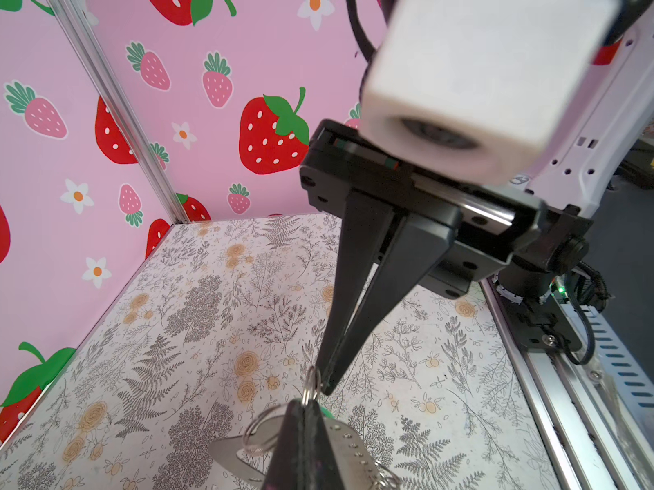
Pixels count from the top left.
> From where this photo was taken, how far away is the point at (372, 172)? Report lengths in cm. Reply in plain English.
The z-distance from the camera to the point at (372, 172) is 12.0 centimeters.
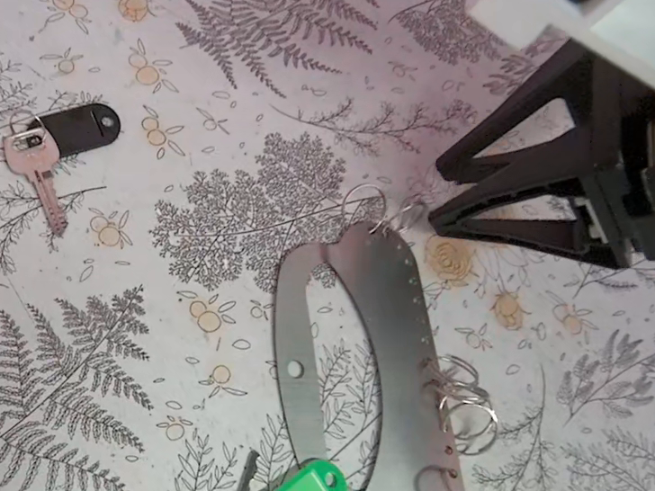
> From where this photo was taken, how far away is the point at (439, 186)? Report lengths in cm. Reply in plain English.
The z-distance from the camera to the point at (439, 186) is 38.3 centimeters.
